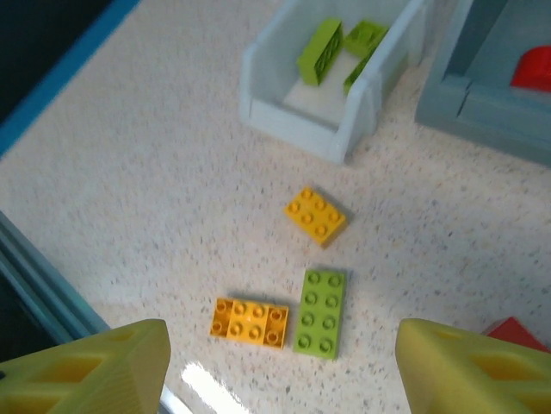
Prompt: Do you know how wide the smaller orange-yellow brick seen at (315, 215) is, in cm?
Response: Roughly 3.2 centimeters

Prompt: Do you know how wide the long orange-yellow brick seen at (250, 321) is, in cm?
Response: Roughly 3.2 centimeters

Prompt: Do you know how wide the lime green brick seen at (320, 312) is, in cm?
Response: Roughly 3.2 centimeters

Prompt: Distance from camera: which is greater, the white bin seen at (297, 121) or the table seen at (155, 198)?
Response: The table

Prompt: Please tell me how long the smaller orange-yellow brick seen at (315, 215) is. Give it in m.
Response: Roughly 0.049 meters

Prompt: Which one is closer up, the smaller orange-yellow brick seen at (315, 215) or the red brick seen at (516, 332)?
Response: The red brick

